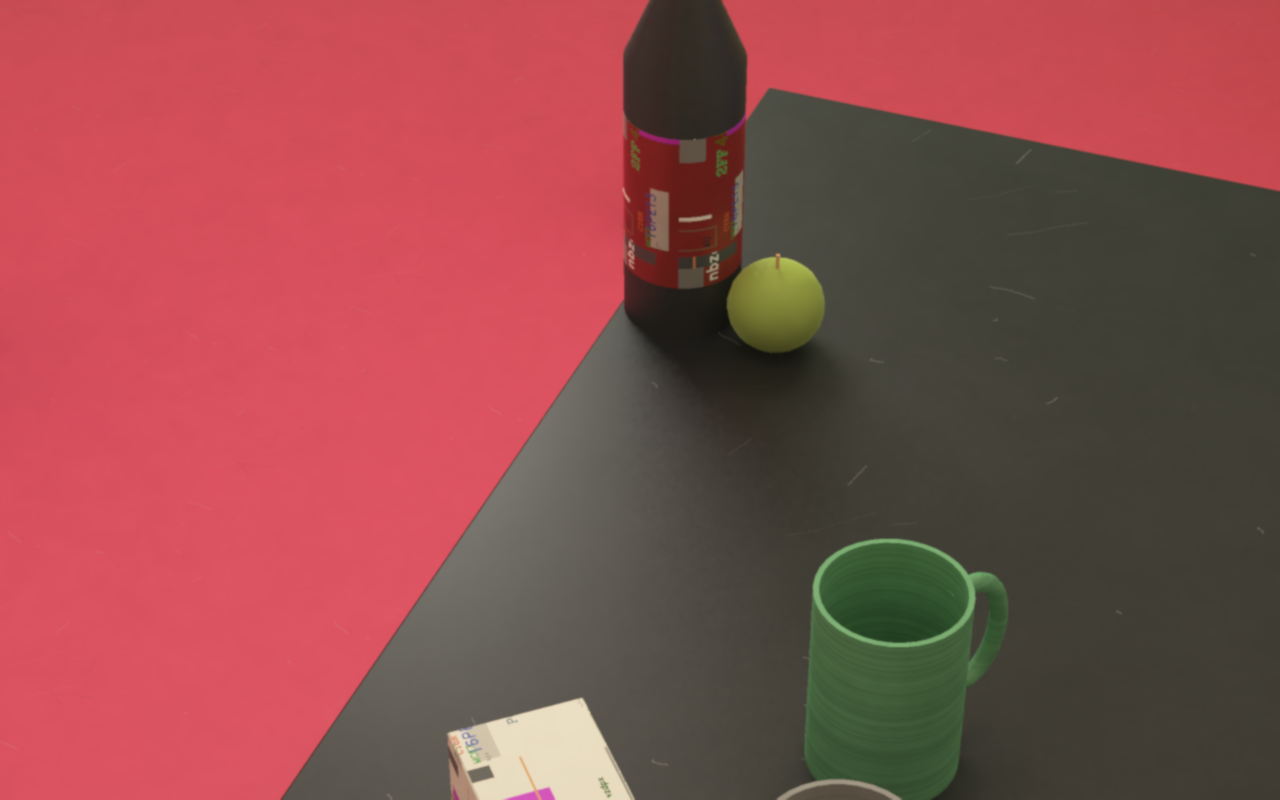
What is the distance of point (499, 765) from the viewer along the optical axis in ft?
4.035

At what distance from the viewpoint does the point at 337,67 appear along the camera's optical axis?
3.561m

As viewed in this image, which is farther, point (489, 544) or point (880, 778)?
point (489, 544)

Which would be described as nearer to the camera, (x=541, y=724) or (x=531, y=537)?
(x=541, y=724)

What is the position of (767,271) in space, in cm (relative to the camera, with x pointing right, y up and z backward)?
(8.0, 8.0, -166.9)

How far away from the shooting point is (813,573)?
1529mm

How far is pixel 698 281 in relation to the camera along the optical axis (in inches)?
66.16

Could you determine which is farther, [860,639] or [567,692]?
[567,692]

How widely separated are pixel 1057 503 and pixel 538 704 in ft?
1.135

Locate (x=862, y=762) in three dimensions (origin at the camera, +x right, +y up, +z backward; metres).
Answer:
(0.114, -0.185, -1.366)

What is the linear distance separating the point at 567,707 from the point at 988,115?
91.20 inches

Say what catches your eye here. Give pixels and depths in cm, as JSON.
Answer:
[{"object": "mug", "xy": [894, 687], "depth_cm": 133.0}]

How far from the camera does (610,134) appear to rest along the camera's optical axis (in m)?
3.429

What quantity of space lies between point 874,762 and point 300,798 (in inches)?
11.75

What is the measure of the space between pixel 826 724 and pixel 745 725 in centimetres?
7.5

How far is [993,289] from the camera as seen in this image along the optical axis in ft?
5.744

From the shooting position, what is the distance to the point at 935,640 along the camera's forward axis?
1317 mm

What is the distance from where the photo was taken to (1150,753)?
1.416 meters
